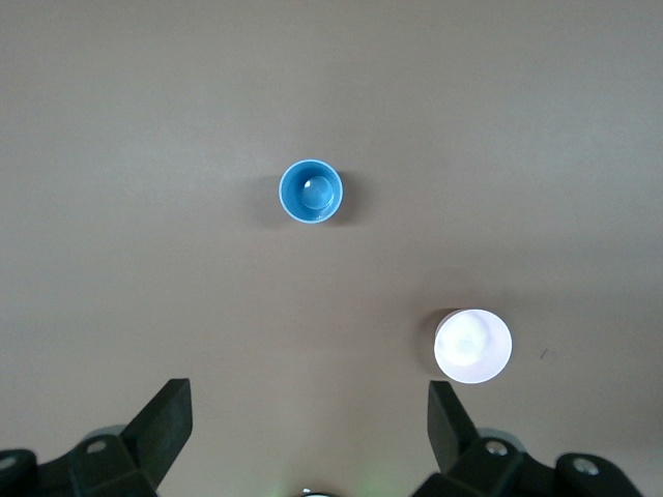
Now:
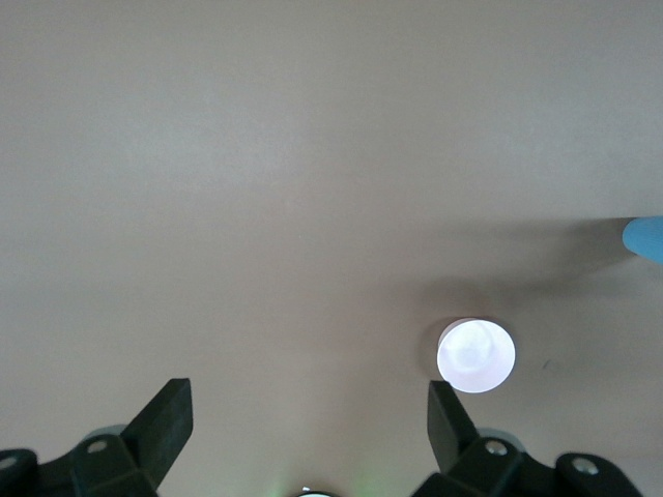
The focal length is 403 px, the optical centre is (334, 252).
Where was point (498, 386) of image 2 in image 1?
[495, 377]
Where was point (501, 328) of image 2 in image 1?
[498, 318]
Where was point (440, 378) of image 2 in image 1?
[439, 374]
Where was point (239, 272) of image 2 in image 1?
[235, 270]
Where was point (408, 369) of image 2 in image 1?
[406, 363]
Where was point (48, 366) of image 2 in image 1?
[43, 370]
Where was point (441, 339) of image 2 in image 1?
[438, 330]
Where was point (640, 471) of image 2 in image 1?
[643, 461]
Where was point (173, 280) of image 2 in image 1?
[169, 279]
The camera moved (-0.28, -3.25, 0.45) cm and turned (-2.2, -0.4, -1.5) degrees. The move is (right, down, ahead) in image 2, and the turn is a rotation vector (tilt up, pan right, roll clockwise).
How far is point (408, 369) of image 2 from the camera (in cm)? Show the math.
Same point in image 1: (406, 363)
Lens distortion: small
With the camera's turn undone = (406, 363) rotated by (2.2, 0.4, 1.5) degrees = (405, 349)
Parallax in y = 349 − 369 = -20 px
Pixels from centre = 349 − 252 = 97 px
Depth = (focal length × move down − pixels from centre × move ahead) ÷ parallax = (403 × (-3.25) − 97 × 0.45) ÷ (-20) = (-1309.75 − 43.65) ÷ (-20) = -1353.4 ÷ (-20) = 67.7 cm
